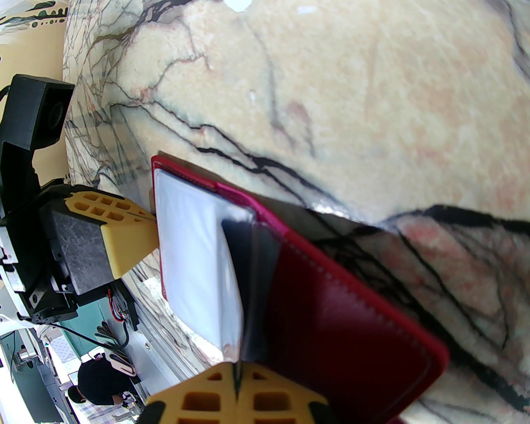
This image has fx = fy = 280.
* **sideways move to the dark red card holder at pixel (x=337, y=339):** Right 1in.
